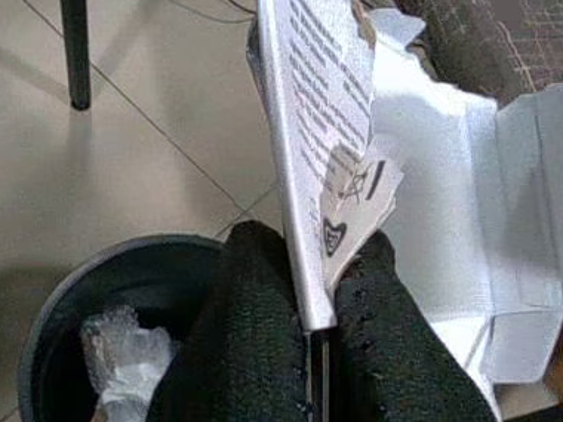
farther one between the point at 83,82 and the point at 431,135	the point at 83,82
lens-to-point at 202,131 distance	868 mm
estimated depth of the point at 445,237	151 mm
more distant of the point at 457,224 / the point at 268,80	the point at 457,224
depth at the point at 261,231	84 mm
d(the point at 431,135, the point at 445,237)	26 mm
